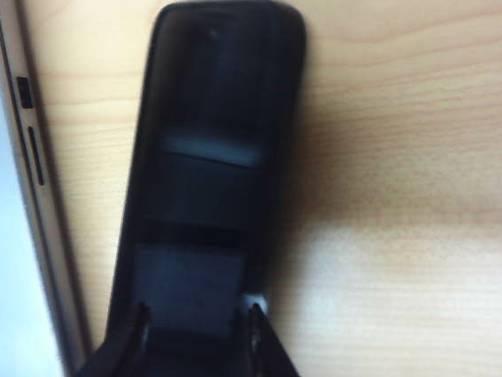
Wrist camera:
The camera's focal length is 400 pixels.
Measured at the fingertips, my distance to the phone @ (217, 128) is 2.4 in.
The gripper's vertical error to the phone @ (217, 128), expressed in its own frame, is 0.9 in up.
